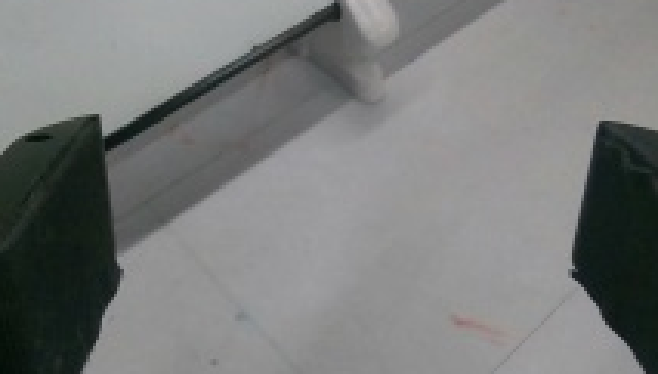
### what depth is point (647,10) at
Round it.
0.24 m

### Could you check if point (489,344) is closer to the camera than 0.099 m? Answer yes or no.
No

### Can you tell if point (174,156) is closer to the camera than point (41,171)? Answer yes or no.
No

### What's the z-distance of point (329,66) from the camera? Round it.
0.21 m

